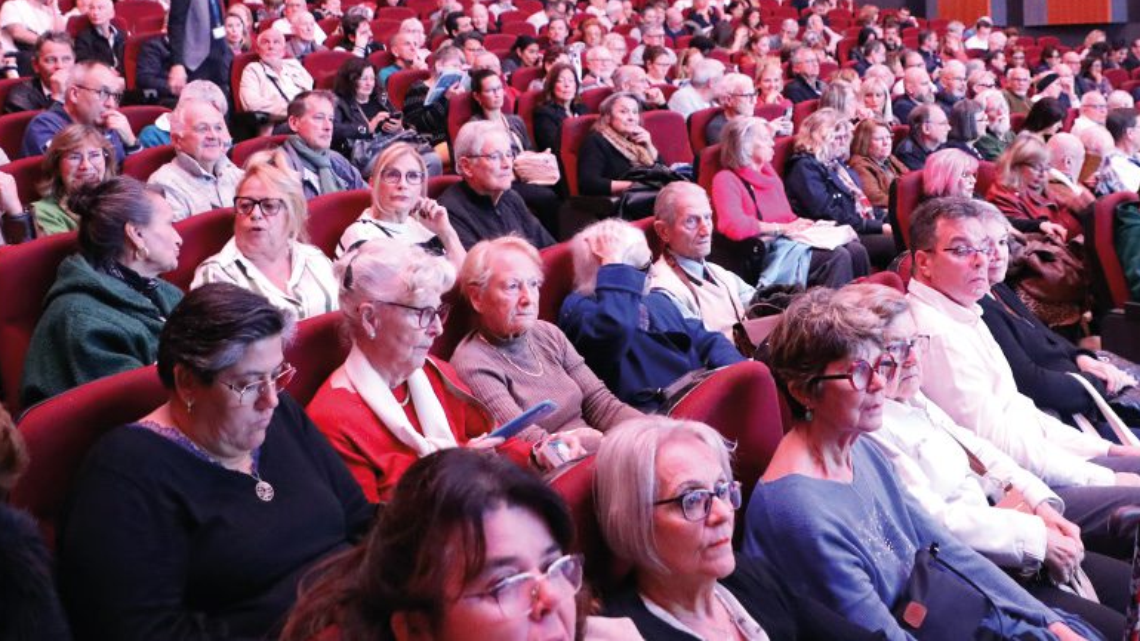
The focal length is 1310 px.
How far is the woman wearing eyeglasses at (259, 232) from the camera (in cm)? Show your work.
Edge pixels: (291, 168), (244, 288)
Physical size ≈ 23.1 cm
Size in pixels = sqrt((291 - 244)^2 + (288 - 168)^2) = 129 px
Distance from the camera = focal length * physical size / size in pixels = 1310 * 23.1 / 129 = 234.6 cm
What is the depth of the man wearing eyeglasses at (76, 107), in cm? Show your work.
Edge pixels: (22, 142), (138, 142)
Physical size ≈ 30.5 cm
Size in pixels = 138 - 22 = 116 px
Distance from the camera = focal length * physical size / size in pixels = 1310 * 30.5 / 116 = 344.4 cm
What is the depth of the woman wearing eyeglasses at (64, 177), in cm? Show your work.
Edge pixels: (104, 135), (36, 228)
Physical size ≈ 22.7 cm
Size in pixels = sqrt((104 - 36)^2 + (228 - 135)^2) = 115 px
Distance from the camera = focal length * physical size / size in pixels = 1310 * 22.7 / 115 = 258.6 cm
